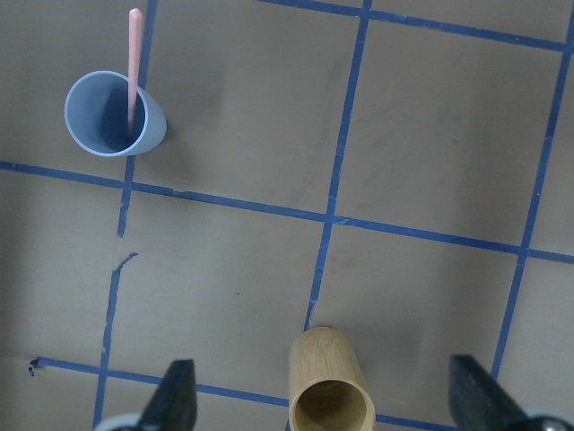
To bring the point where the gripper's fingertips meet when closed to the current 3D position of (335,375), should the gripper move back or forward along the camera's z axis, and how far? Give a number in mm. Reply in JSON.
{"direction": "forward", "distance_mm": 232}

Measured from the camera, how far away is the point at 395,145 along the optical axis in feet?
1.604

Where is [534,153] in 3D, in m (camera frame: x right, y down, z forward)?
(0.288, -0.073, 0.486)

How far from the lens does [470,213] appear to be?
1.625 ft

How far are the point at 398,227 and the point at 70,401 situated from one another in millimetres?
470

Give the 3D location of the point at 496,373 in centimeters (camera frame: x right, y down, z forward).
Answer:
(25.8, 19.7, 51.6)

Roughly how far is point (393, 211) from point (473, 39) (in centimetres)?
21.6

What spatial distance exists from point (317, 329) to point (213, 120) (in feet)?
0.914

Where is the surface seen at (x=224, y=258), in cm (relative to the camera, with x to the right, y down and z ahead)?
(-7.8, 5.2, 50.8)

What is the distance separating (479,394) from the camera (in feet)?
0.403

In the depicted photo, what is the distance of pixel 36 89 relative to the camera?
0.492m

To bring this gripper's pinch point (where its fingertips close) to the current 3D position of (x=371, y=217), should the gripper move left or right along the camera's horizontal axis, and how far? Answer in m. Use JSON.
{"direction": "right", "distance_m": 0.087}

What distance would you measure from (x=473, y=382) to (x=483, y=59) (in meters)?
0.450

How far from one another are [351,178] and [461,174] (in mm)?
129

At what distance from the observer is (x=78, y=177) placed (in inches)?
19.76

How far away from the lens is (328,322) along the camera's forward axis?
1.685ft

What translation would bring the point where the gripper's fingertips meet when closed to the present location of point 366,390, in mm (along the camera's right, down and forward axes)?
(62, 109, 238)

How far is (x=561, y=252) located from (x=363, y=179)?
0.254m

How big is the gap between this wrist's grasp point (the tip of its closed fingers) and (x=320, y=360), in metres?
0.280

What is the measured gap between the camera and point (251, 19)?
477 mm

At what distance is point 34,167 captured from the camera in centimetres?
50.2

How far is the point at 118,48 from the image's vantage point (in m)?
0.485
